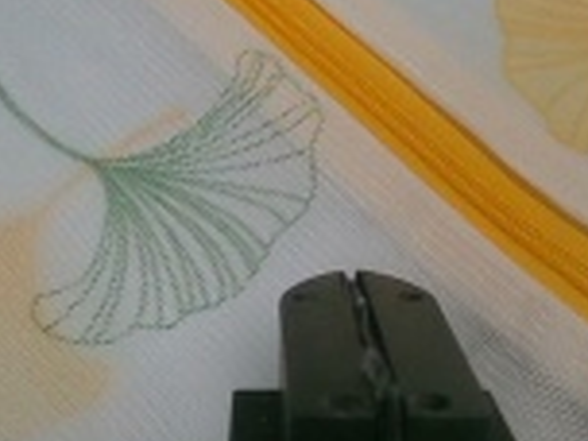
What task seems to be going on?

Possibly handling a zippered fabric item

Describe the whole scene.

A dark gripper with two fingers is over a pale fabric printed with fan-shaped leaves, one outlined in green and others in soft yellow. A bright orange-yellow strip that looks like a zipper runs diagonally across the upper right. The picture is somewhat blurry.

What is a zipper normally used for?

It joins two edges of fabric so they can be opened and closed.

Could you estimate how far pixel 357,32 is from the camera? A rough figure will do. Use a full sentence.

The distance between the lens and pixel 357,32 is 14 centimetres.

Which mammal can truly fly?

The bat

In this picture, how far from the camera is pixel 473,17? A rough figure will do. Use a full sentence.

Along the camera's viewing axis, pixel 473,17 is 14 centimetres out.

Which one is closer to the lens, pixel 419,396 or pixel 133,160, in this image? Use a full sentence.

Pixel 419,396 and pixel 133,160 differ in depth, and the closer of them is pixel 419,396.

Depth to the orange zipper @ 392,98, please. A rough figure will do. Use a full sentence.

Along the camera's viewing axis, the orange zipper @ 392,98 is 13 centimetres out.

